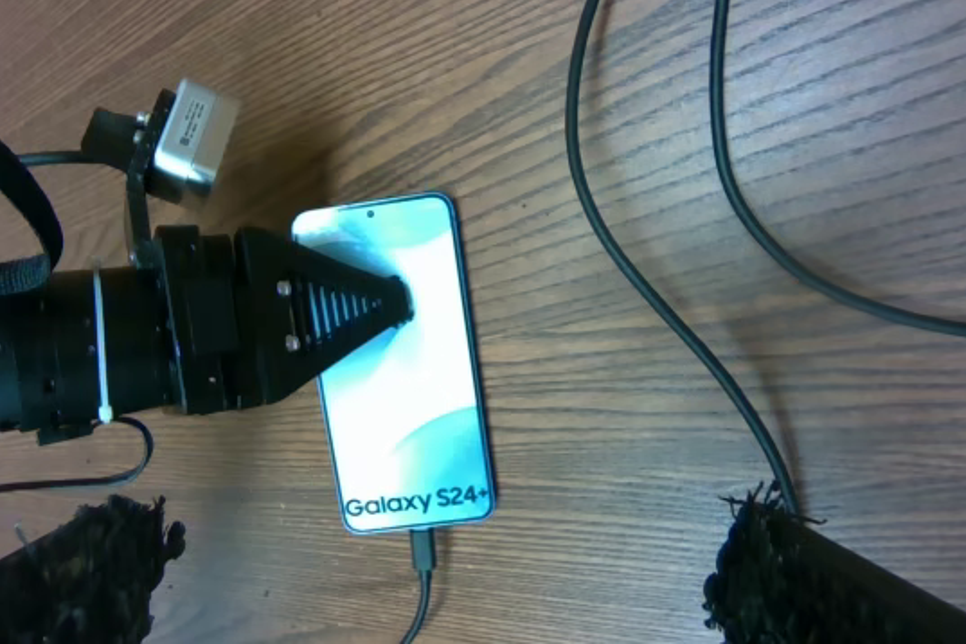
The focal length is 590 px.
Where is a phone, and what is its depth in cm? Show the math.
Location: (403, 409)
Opposite edges: (371, 203), (421, 526)
Span in pixels = √((421 - 371)² + (526 - 203)²) = 327 px
True span ≈ 15.8 cm
Distance = focal length · true span / span in pixels = 590 · 15.8 / 327 = 28.5 cm
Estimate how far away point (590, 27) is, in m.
0.226
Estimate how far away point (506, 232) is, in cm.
26.4
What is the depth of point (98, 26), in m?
0.370
